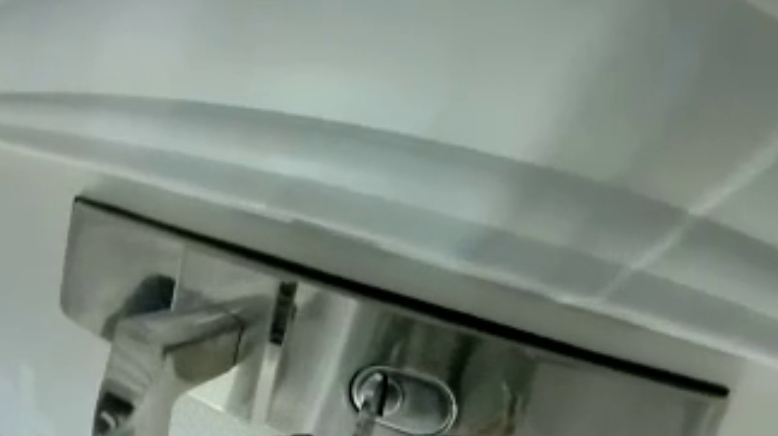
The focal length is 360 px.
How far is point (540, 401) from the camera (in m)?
0.116
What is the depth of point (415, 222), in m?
0.104
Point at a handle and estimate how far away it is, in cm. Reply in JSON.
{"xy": [184, 338], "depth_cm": 10.4}
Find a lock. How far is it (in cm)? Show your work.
Location: (429, 405)
Endpoints: (349, 385), (455, 416)
Size in the image = sqrt((455 - 349)^2 + (416 - 385)^2) = 110 px
Actual size: about 4.1 cm
Distance = focal length * actual size / size in the image = 360 * 4.1 / 110 = 13.4 cm
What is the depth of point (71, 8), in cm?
12.0
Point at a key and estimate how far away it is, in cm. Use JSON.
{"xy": [364, 422], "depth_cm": 13.2}
